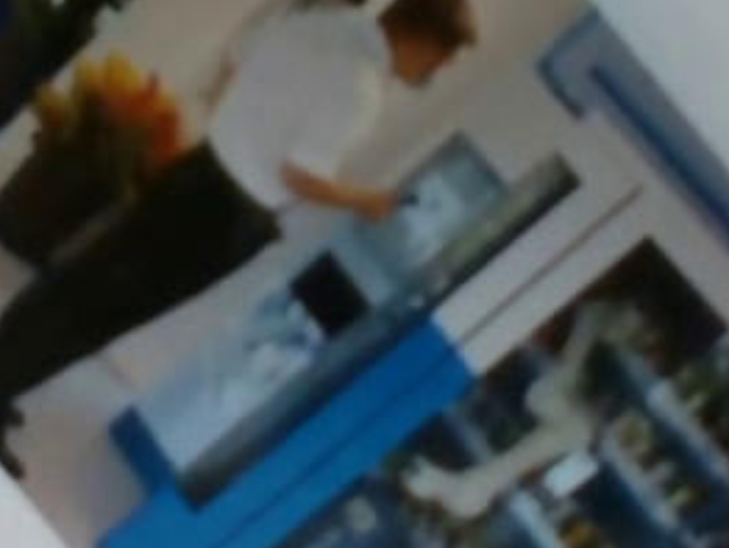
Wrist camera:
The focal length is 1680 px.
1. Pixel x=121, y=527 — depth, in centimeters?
About 12.8cm from the camera.
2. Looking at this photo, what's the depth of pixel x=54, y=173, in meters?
It's about 0.127m away.
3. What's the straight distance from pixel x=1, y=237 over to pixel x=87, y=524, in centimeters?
The distance is about 2.3cm.
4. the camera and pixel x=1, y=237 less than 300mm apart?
Yep.
